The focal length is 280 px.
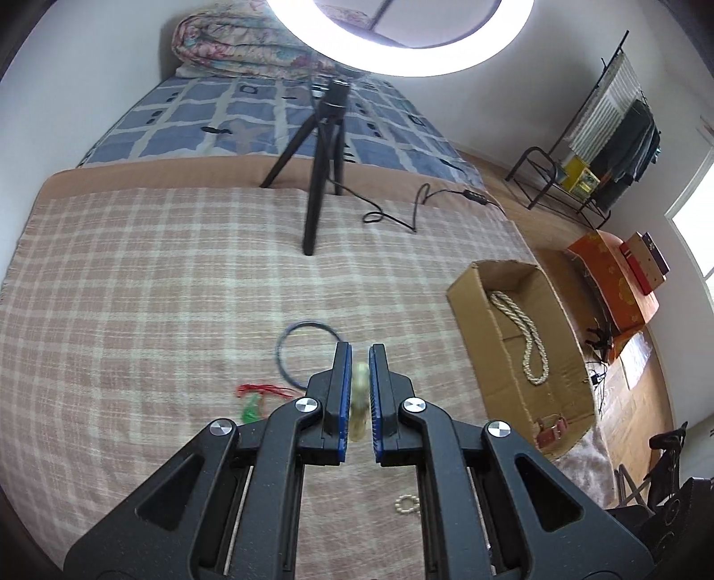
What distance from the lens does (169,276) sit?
24.2 centimetres

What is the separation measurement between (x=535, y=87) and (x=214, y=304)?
2201 millimetres

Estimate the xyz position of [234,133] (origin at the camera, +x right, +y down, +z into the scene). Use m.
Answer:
(-0.244, -0.292, 0.446)

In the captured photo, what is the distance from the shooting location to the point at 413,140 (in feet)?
2.318

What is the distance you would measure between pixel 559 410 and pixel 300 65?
3.767 ft

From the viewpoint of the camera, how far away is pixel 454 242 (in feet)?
1.420

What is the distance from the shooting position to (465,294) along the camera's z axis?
314mm

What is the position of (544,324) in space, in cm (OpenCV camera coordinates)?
(29.0, 6.7, 35.4)

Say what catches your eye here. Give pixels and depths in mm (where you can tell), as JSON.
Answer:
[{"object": "small pearl bracelet", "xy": [406, 504]}, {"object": "black tripod", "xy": [321, 170], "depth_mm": 285}, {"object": "orange case", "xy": [615, 277]}, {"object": "pale yellow bead bracelet", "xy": [359, 393]}]

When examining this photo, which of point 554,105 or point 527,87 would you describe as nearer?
point 527,87

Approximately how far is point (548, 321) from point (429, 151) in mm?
551

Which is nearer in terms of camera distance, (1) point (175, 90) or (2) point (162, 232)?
(2) point (162, 232)

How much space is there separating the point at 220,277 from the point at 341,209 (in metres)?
0.198

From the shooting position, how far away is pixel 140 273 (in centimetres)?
23.0

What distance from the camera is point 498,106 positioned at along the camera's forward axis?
142.2 centimetres

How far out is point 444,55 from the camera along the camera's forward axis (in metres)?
0.190

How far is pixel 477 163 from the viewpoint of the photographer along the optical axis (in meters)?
1.687

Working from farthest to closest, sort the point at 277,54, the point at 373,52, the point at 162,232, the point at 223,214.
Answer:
the point at 277,54 > the point at 223,214 > the point at 162,232 > the point at 373,52
